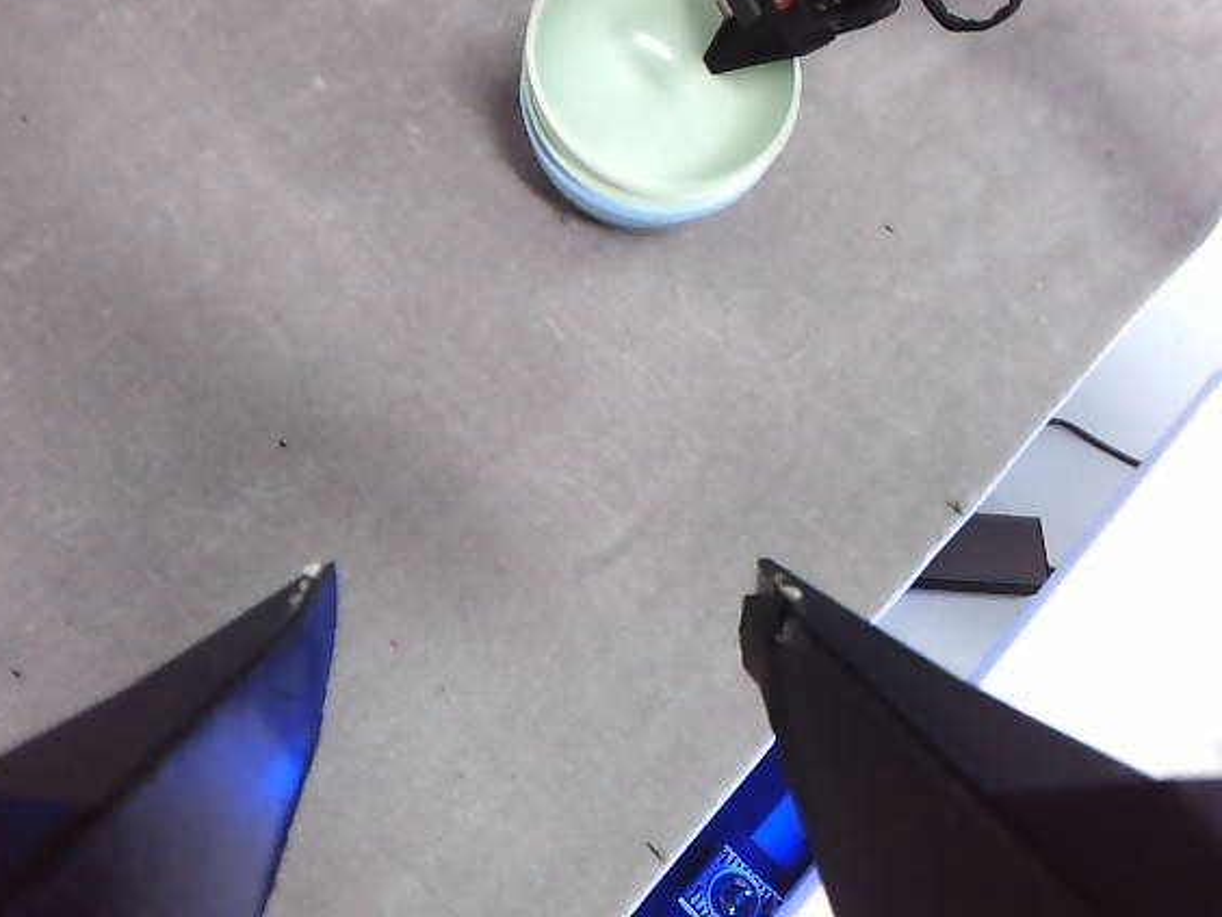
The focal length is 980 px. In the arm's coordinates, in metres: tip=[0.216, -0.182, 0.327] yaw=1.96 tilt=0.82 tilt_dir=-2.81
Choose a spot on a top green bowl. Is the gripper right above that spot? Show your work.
Top green bowl: pixel (622, 22)
Where the gripper would land: (506, 800)
Offset right in the image ≈ 0.056 m
Offset up in the image ≈ 0.375 m
Image right, in the arm's axes = (cos(yaw), sin(yaw)) = (cos(1.96), sin(1.96)) = (-0.379, 0.925)
Image up, in the arm's axes = (-sin(yaw), cos(yaw)) = (-0.925, -0.379)
Move = offset right · image right + offset up · image up = 0.056 · (-0.379, 0.925) + 0.375 · (-0.925, -0.379) = (-0.368, -0.090) m
Goal = tip + move = (0.216, -0.182) + (-0.368, -0.090) = (-0.152, -0.272) m
Length of the move = √((-0.368)² + (-0.090)²) = 0.379 m
Lined up (within 0.02 m)? 0.379 ≥ 0.02, so no
